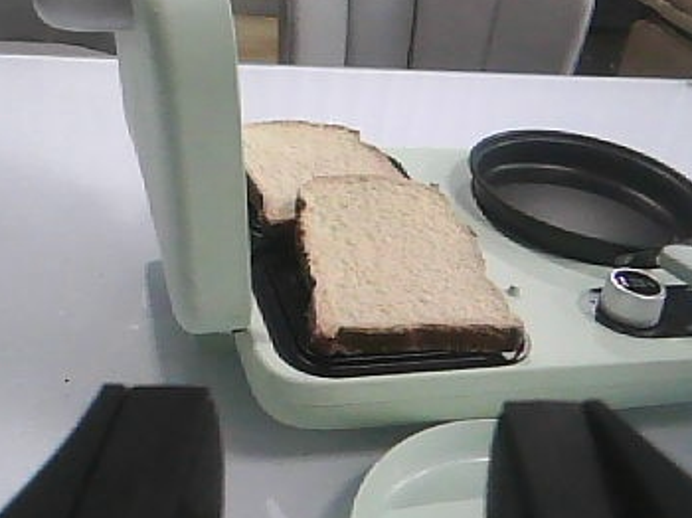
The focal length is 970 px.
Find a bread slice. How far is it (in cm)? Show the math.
Pixel: (392, 263)
Endpoints: (305, 265), (483, 262)
Span in the image = √((483 − 305)² + (265 − 262)²) = 178 px
Real span ≈ 9.9 cm
Distance = focal length × real span / span in the image = 970 × 9.9 / 178 = 53.9 cm
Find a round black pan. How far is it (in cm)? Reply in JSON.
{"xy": [586, 198], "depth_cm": 68.4}
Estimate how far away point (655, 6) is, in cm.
194.6
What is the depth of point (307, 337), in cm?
47.7
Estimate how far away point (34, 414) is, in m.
0.48
